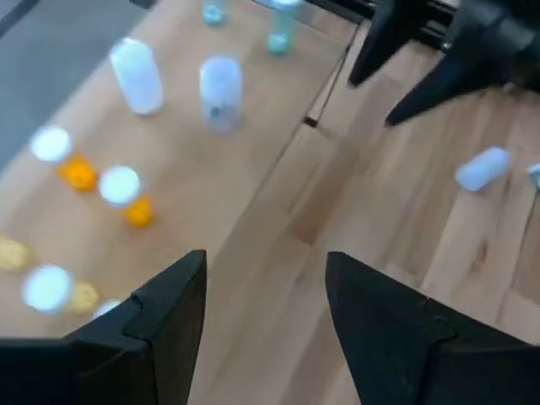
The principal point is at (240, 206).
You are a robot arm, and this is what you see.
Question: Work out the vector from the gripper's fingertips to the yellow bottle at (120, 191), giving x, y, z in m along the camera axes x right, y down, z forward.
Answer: (-0.087, -0.028, 0.127)

